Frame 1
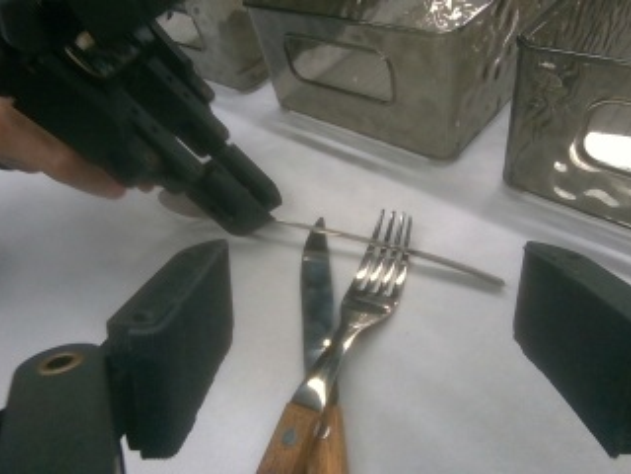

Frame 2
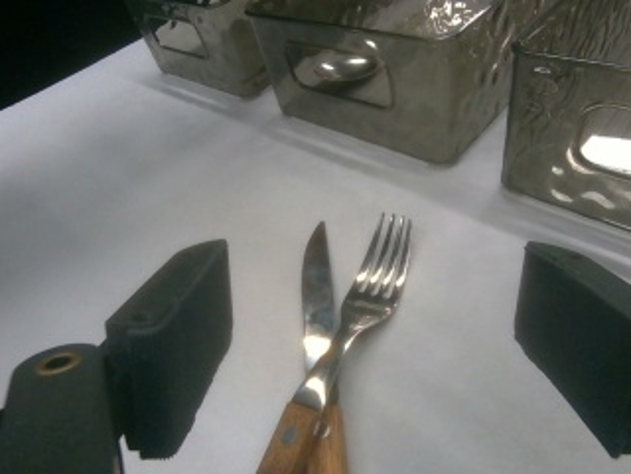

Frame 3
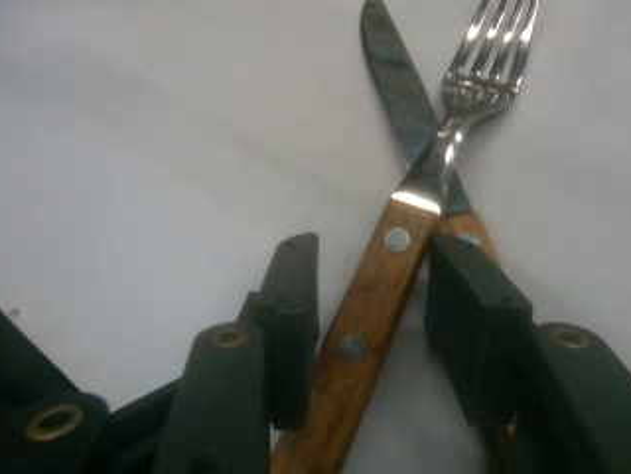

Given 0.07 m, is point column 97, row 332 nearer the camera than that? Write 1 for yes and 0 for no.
0
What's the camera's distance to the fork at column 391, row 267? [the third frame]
0.089 m.
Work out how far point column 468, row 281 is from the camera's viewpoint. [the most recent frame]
0.073 m.
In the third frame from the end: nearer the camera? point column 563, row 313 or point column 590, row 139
Point column 563, row 313.
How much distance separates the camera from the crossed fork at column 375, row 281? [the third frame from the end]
0.200 m.
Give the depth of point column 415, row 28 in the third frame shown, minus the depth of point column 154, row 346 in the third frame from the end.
0.092 m.
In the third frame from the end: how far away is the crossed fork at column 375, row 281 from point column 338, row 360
0.047 m.
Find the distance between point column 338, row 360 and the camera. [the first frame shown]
0.168 m.
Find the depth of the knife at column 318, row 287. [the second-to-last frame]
0.208 m.
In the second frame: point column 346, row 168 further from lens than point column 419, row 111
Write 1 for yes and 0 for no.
1
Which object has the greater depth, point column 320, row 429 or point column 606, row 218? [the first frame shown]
Point column 606, row 218.
